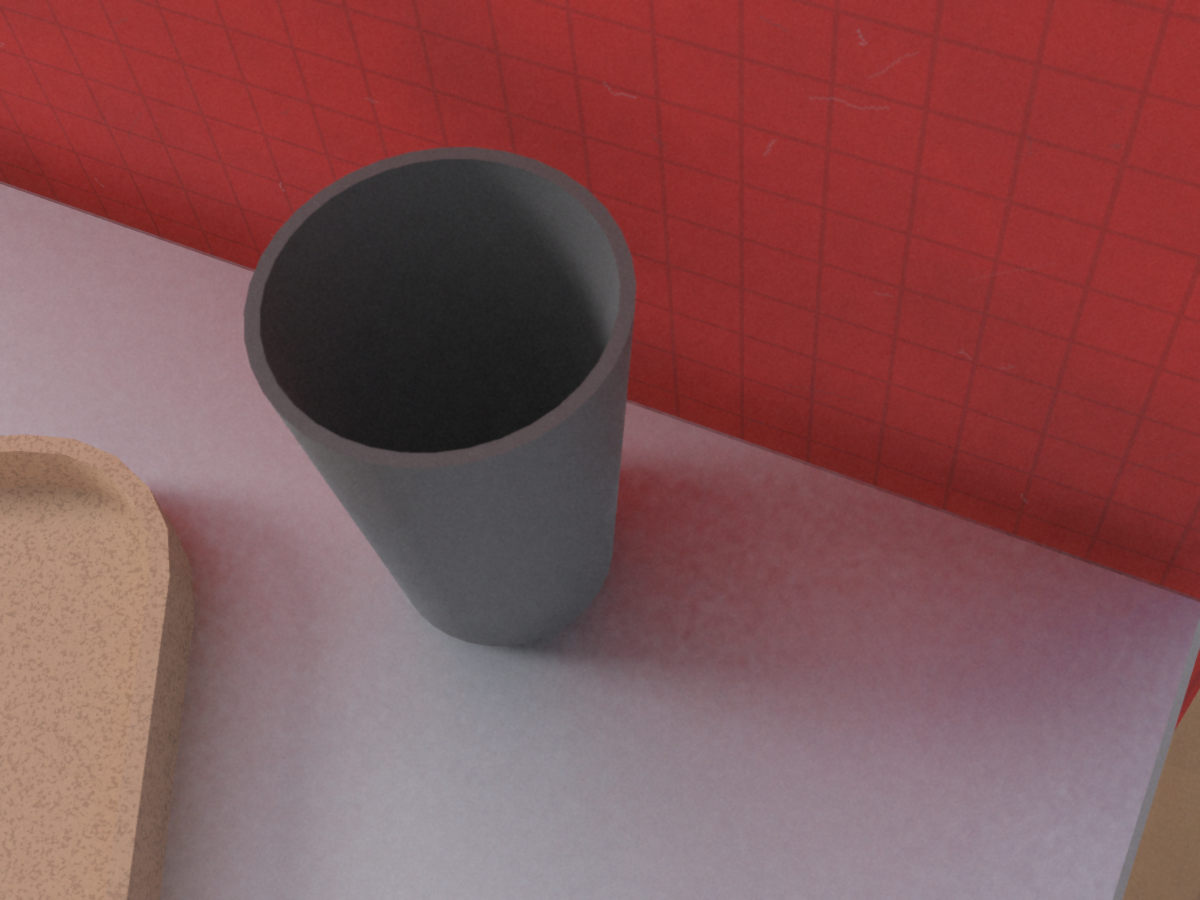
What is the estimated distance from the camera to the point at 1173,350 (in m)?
0.329

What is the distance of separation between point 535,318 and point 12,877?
0.534ft

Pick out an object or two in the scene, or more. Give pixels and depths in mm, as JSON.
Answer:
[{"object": "cup", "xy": [458, 357], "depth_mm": 367}]

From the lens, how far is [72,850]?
354 millimetres

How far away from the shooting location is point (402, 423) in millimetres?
372

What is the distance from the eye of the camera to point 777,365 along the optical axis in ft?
1.299

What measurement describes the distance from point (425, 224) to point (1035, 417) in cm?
14.1

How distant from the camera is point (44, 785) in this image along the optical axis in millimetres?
363

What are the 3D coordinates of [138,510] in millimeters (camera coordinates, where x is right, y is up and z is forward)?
(-105, -14, 378)

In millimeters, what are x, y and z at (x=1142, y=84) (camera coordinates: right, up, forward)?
(91, 61, 277)

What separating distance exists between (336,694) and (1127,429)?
18.3cm

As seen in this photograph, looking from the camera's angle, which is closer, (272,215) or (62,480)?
(62,480)

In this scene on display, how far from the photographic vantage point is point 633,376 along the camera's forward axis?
1.410 feet

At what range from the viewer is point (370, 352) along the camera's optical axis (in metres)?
0.351

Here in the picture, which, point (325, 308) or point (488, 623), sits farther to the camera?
point (488, 623)

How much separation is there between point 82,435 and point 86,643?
60 millimetres

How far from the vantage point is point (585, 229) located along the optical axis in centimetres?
31.7

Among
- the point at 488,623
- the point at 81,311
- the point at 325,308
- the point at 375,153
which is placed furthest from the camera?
the point at 81,311
